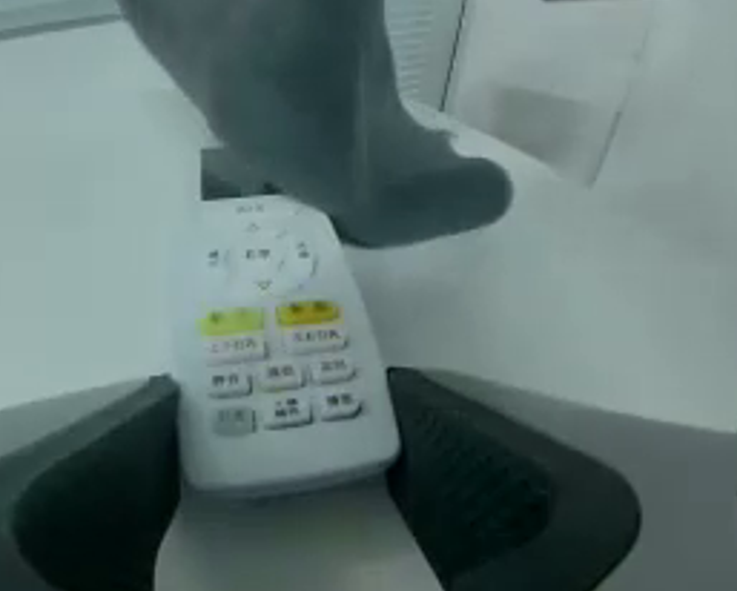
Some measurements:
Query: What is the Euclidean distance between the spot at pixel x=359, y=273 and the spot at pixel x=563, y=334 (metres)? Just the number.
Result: 0.077
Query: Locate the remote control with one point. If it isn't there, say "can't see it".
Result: x=279, y=342
